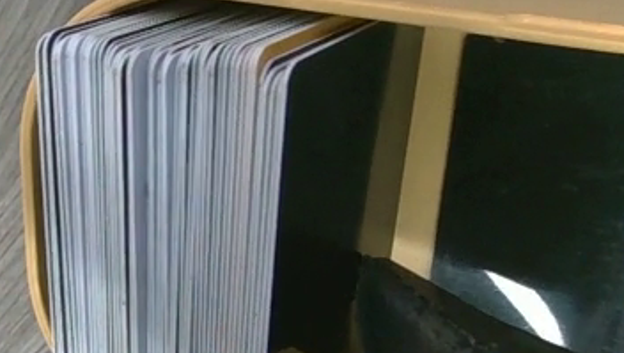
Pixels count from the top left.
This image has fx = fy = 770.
Point [64, 337] appears at a camera distance of 13.4 cm.
Point [64, 311] appears at a camera distance of 13.2 cm.
Point [589, 94] appears at a camera distance of 14.8 cm.
Point [126, 313] appears at a camera distance of 12.8 cm.
Point [148, 288] appears at a camera distance of 12.4 cm.
Point [305, 286] appears at a camera distance of 13.0 cm.
Point [148, 288] and point [589, 94] are 8.6 cm apart.
The depth at point [11, 48] is 18.6 cm.
